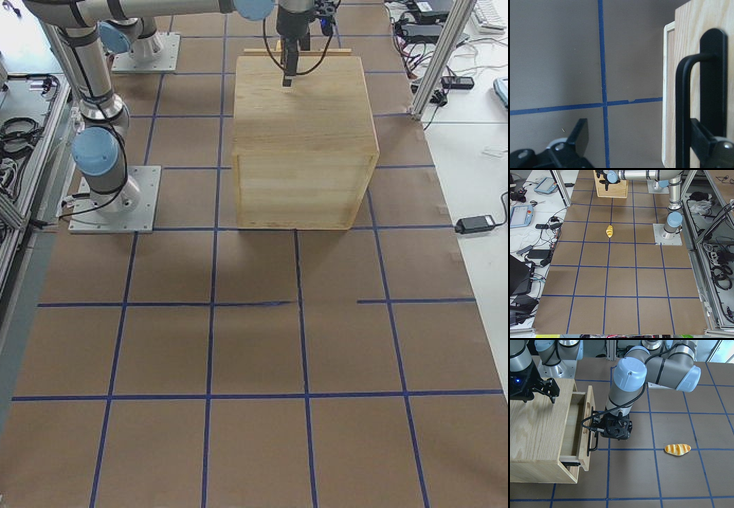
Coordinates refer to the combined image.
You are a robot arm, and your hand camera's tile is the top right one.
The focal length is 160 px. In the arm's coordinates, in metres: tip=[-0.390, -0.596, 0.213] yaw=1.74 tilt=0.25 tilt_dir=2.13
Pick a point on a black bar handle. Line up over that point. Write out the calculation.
Black bar handle: at (682, 115)
Going straight down, the gripper lands at: (610, 91)
Offset right in the picture: about 0.029 m
Offset up in the picture: about 0.015 m, ignoring height (the point only appears below the landing spot because of the viewpoint)
Picture right, in the arm's axes = (cos(yaw), sin(yaw)) = (cos(1.74), sin(1.74)) = (-0.168, 0.986)
Picture up, in the arm's axes = (-sin(yaw), cos(yaw)) = (-0.986, -0.168)
Move = offset right * picture right + offset up * picture up = 0.029 * (-0.168, 0.986) + 0.015 * (-0.986, -0.168) = (-0.020, 0.026) m
New position = tip + move = (-0.390, -0.596) + (-0.020, 0.026) = (-0.410, -0.570) m
Length of the move = sqrt((-0.020)^2 + 0.026^2) = 0.033 m
Lined up already (within 0.02 m)? 0.033 >= 0.02, so no
